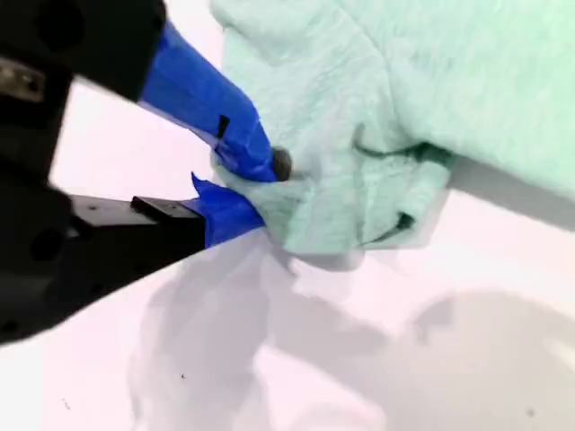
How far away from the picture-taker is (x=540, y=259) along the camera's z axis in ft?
0.293
